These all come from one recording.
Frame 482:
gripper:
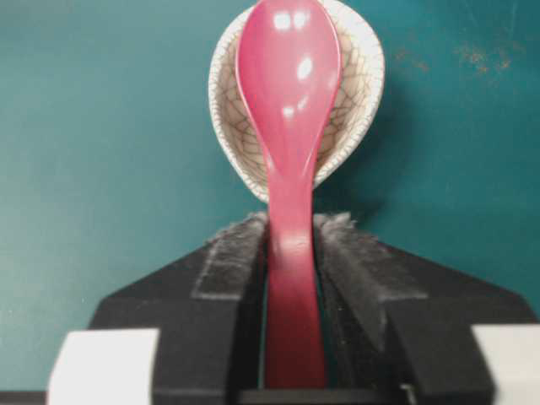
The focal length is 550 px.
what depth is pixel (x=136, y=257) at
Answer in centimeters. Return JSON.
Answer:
{"estimate_cm": 18.7}
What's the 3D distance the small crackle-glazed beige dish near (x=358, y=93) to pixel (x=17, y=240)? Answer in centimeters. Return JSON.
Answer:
{"estimate_cm": 12.8}
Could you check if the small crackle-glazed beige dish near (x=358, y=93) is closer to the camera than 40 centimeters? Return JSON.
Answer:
{"estimate": true}
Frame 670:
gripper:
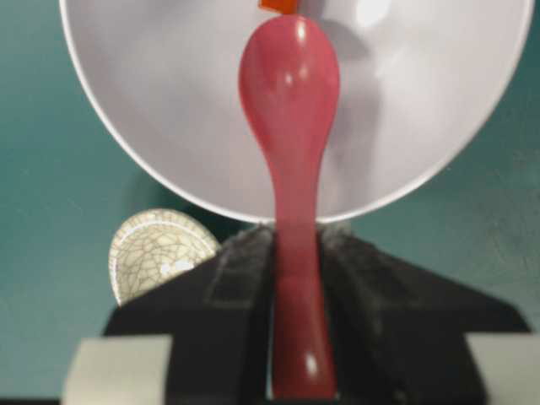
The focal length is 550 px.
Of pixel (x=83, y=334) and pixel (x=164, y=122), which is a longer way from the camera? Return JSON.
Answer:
{"estimate": "pixel (x=83, y=334)"}
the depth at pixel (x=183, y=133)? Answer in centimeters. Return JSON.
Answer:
{"estimate_cm": 19.9}
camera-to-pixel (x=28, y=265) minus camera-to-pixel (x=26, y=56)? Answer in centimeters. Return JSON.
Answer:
{"estimate_cm": 4.9}
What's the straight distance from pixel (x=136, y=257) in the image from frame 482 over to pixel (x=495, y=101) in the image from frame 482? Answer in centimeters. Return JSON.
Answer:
{"estimate_cm": 15.1}
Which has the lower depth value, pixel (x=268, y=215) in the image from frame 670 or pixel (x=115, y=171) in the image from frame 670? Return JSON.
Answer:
{"estimate": "pixel (x=268, y=215) in the image from frame 670"}
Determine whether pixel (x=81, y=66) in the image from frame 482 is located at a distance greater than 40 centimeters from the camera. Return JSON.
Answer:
{"estimate": false}
